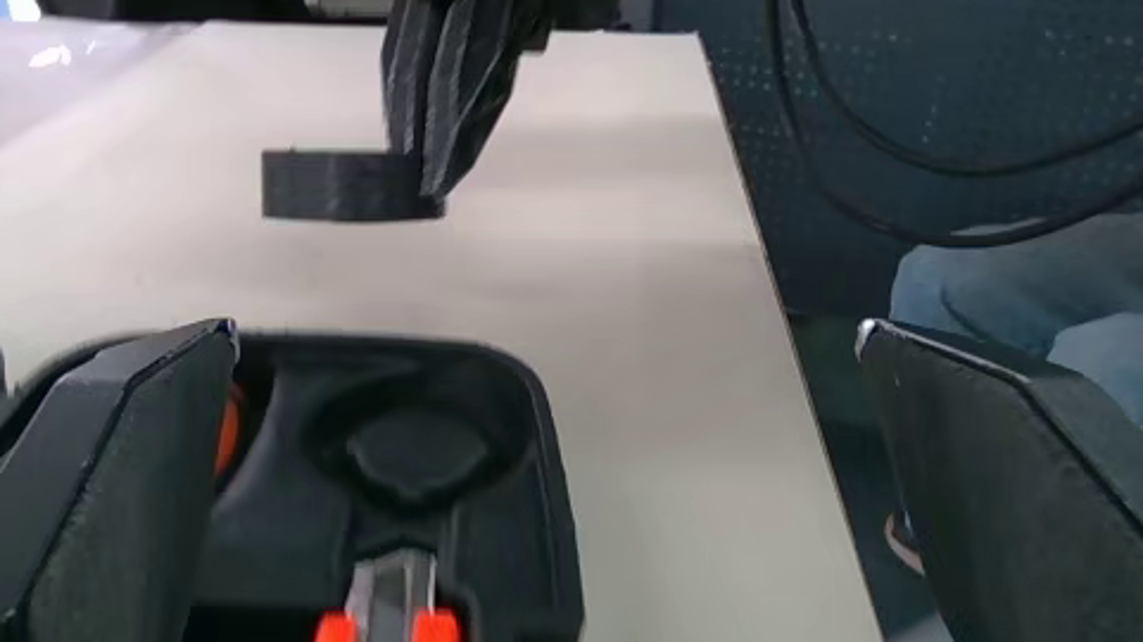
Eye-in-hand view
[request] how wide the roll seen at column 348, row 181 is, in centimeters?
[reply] 2 cm.
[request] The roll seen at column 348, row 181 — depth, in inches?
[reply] 10 in.
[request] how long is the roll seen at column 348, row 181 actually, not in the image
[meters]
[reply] 0.05 m.
